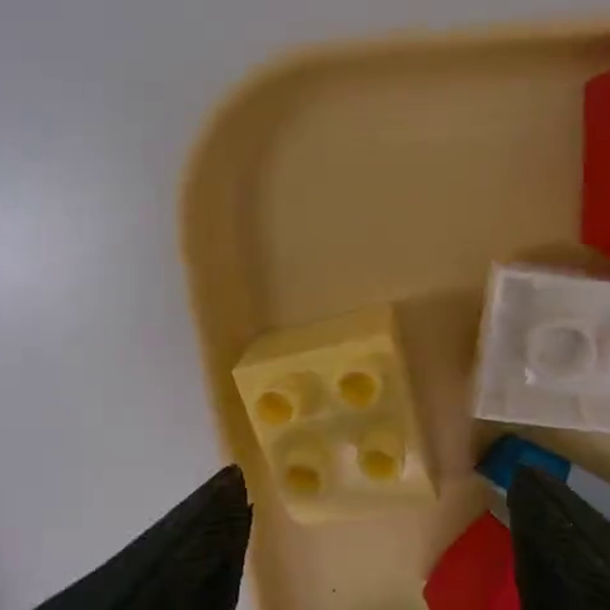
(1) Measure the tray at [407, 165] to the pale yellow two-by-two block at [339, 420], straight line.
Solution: 5.4 cm
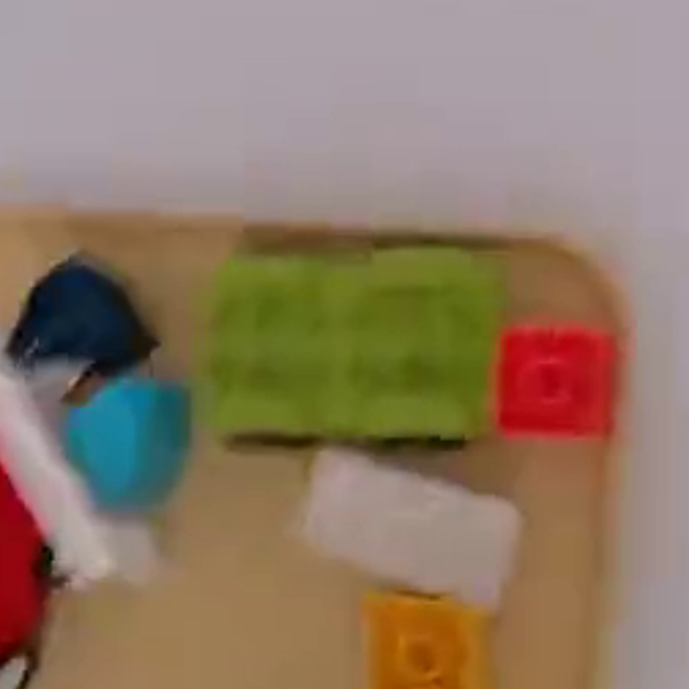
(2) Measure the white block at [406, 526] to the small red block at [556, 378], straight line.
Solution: 6.4 cm
